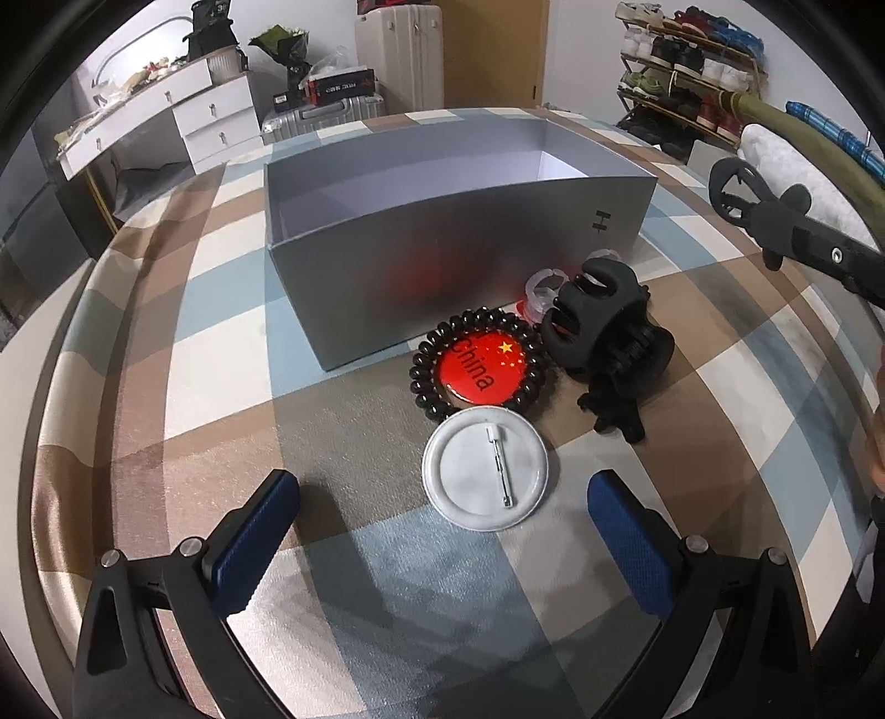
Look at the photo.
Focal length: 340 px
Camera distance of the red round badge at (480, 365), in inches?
5.2 in.
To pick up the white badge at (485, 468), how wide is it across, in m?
0.043 m.
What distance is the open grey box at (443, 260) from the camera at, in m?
0.121 m.
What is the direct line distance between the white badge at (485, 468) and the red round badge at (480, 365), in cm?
4.1 cm.
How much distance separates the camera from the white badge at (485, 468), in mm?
109 mm.
